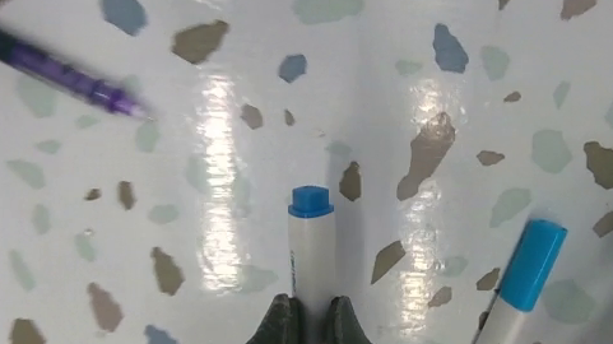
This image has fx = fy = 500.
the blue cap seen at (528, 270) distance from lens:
171 mm.
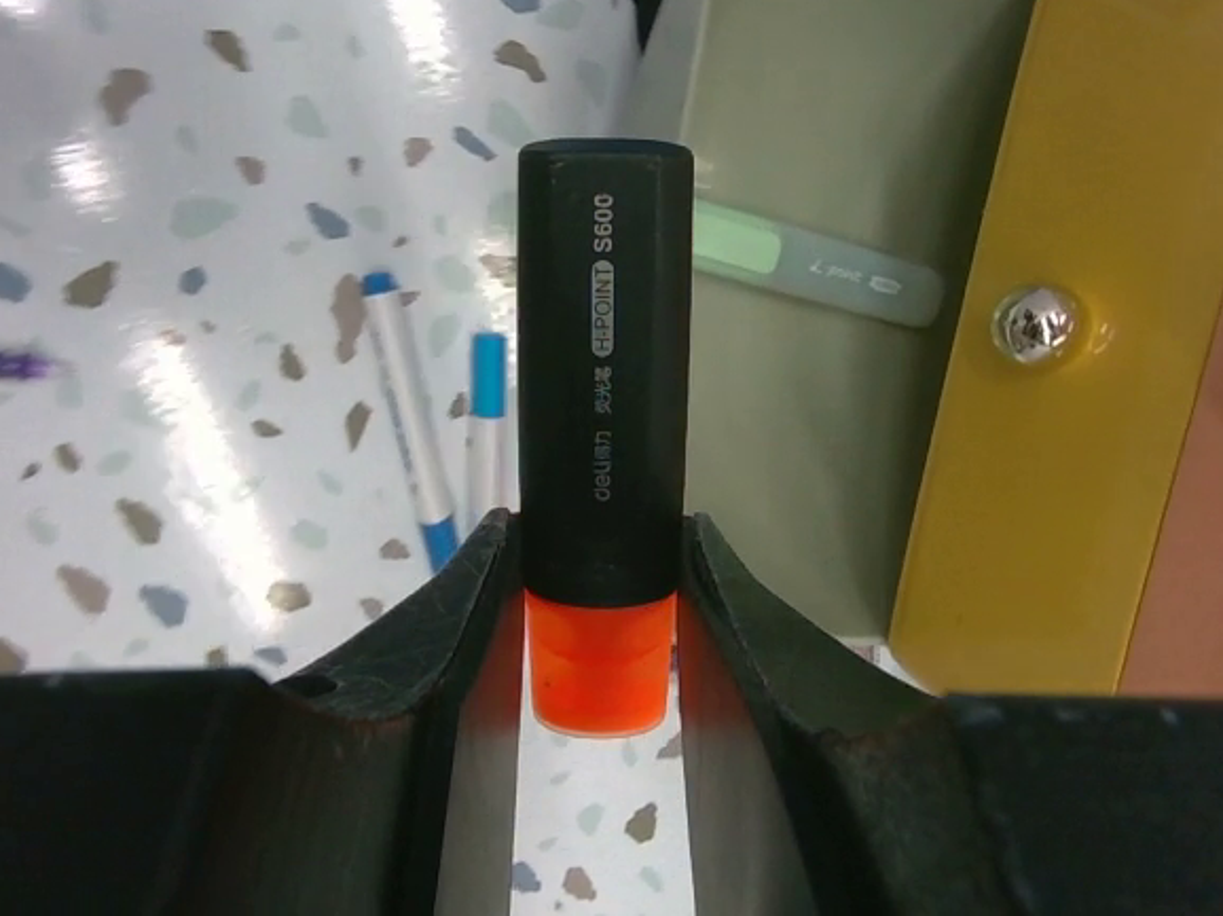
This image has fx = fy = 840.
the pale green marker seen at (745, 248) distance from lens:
289 mm.
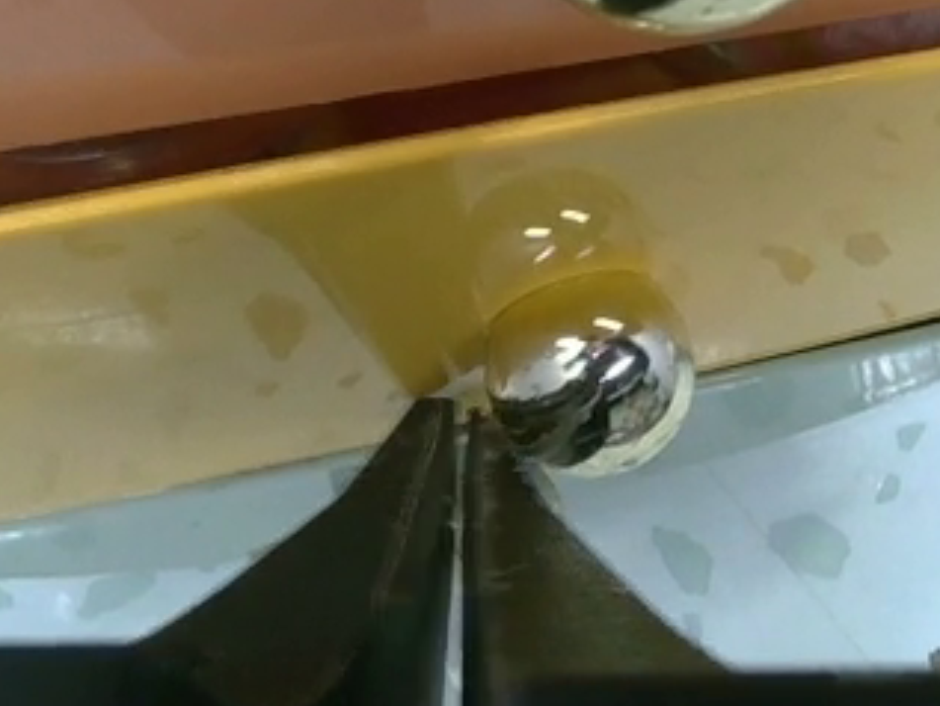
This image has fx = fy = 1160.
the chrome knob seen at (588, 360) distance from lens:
120 mm.
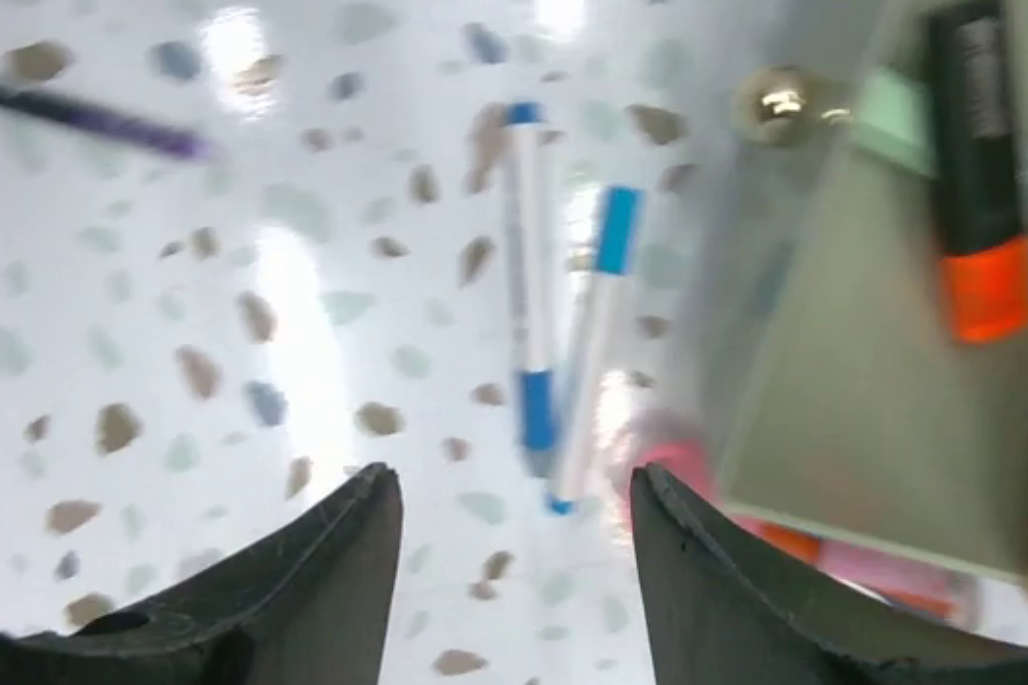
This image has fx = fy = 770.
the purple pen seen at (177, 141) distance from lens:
262 mm.
